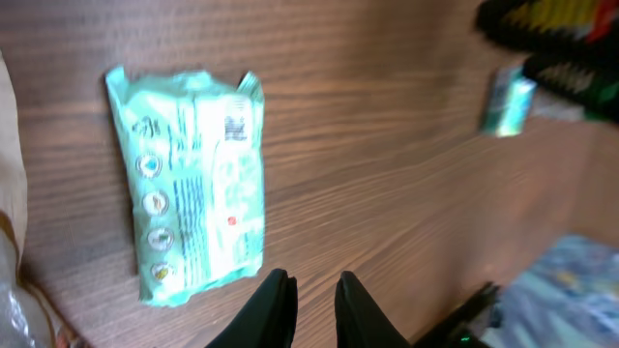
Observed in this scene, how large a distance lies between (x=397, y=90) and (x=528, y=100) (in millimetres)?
214

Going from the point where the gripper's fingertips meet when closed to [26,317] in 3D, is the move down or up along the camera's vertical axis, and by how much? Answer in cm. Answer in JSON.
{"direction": "down", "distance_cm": 2.9}

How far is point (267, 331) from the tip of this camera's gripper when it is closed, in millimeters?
31

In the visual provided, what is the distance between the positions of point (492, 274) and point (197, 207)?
1.861ft

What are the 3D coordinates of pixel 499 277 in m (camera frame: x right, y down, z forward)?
(0.355, 0.194, 0.585)

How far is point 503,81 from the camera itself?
357mm

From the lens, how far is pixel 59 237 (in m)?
0.16

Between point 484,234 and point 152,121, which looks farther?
point 484,234

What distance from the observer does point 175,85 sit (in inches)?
6.34

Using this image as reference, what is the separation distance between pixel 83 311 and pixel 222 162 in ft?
0.37

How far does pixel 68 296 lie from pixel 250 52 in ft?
0.55

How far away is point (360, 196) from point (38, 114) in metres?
0.23

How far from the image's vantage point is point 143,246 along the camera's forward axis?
0.16 meters

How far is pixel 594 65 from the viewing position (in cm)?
13.3

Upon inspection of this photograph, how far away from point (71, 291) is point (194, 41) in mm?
150

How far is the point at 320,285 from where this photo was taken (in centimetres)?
28.5

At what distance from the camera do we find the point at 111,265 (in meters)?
0.17

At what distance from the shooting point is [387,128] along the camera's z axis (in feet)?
0.92

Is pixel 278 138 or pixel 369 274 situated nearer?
pixel 278 138

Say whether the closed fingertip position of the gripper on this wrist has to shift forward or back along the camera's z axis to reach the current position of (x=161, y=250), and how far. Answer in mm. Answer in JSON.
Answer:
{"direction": "forward", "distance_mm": 68}

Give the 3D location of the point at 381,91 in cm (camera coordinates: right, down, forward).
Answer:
(6.0, -7.0, 26.4)

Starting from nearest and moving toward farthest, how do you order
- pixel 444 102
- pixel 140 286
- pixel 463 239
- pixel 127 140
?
pixel 127 140
pixel 140 286
pixel 444 102
pixel 463 239

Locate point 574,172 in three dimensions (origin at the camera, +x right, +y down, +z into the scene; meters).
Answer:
(0.594, -0.005, 0.698)

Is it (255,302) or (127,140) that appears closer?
(255,302)

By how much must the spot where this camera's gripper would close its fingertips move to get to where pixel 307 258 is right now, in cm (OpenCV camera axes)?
(-0.2, 3.7, 17.0)

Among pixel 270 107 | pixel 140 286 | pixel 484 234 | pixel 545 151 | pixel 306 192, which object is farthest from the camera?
pixel 545 151

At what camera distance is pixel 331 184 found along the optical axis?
259 mm
